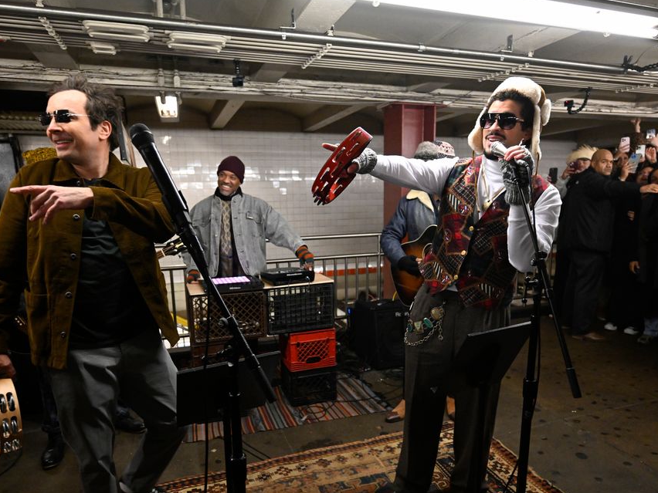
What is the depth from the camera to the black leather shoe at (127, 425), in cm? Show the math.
Edges: (114, 421), (144, 427)
True span across the view: about 23.5 cm
Span in the image = sqrt((144 - 114)^2 + (427 - 421)^2) = 31 px
Focal length: about 460 px
Depth = focal length * true span / span in the image = 460 * 23.5 / 31 = 348.7 cm
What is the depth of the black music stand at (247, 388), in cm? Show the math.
Edges: (176, 399), (278, 379)
True span across the view: about 31.3 cm
Span in the image = sqrt((278 - 176)^2 + (399 - 379)^2) = 104 px
Depth = focal length * true span / span in the image = 460 * 31.3 / 104 = 138.4 cm
